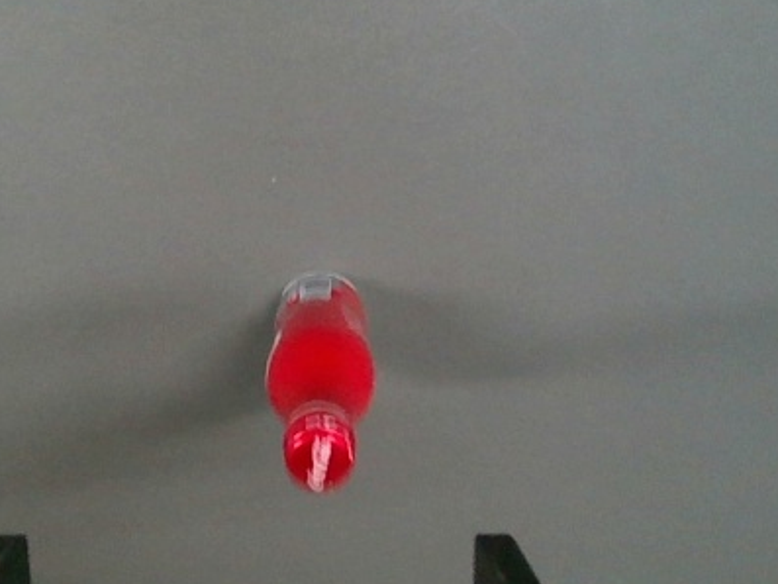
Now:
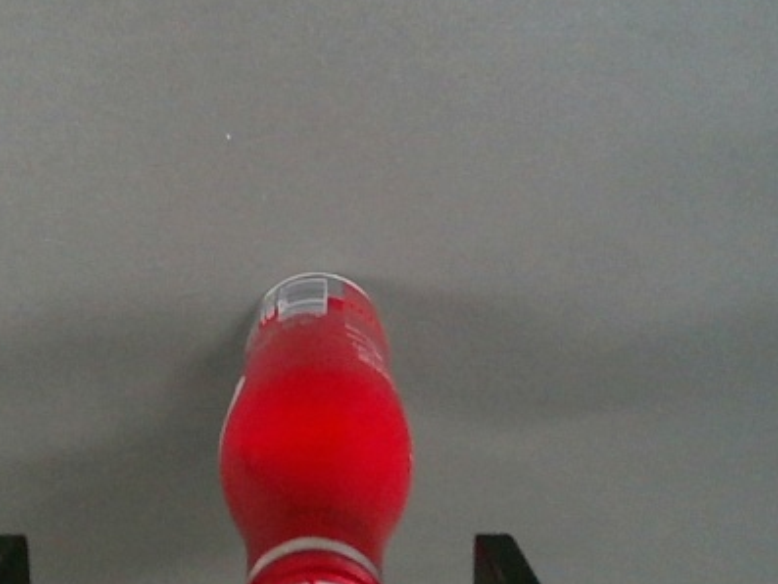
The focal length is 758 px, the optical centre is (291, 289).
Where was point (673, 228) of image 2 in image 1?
[552, 265]
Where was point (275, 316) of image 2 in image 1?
[297, 300]
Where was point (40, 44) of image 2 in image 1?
[156, 119]
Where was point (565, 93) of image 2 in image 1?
[487, 174]
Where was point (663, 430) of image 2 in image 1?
[540, 396]
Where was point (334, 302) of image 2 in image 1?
[335, 294]
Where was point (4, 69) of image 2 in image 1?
[132, 133]
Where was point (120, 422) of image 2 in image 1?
[183, 365]
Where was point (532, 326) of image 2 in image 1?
[458, 321]
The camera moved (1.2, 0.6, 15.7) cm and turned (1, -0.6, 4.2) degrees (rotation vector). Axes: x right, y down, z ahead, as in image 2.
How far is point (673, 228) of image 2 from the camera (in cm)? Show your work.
Match in image 1: (552, 265)
Lens distortion: small
With the camera's turn undone = (552, 265) rotated by (-1, 0.6, -4.2) degrees = (559, 259)
Shift in x = 559 - 673 = -114 px
Pixels from centre = 559 - 291 = 268 px
Depth = (focal length * move right - pixels from centre * move ahead) / shift = (758 * 1.2 - 268 * 15.7) / (-114) = (909.6 - 4207.6) / (-114) = -3298 / (-114) = 28.9 cm
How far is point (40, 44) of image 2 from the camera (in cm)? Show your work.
Match in image 1: (156, 119)
Lens distortion: small
With the camera's turn undone = (156, 119) rotated by (-1, 0.6, -4.2) degrees = (153, 143)
Shift in x = 153 - 40 = 113 px
Pixels from centre = 153 - 291 = -138 px
Depth = (focal length * move right - pixels from centre * move ahead) / shift = (758 * 1.2 - (-138) * 15.7) / 113 = (909.6 - (-2166.6)) / 113 = 3076.2 / 113 = 27.2 cm
